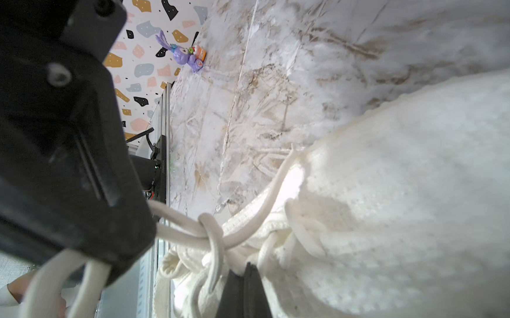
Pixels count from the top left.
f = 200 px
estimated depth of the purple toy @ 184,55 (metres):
0.378
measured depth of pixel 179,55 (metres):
0.376
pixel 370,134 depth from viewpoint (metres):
0.096
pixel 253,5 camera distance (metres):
0.294
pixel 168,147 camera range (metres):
0.437
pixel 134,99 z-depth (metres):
0.612
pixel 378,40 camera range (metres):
0.139
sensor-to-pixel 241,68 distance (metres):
0.272
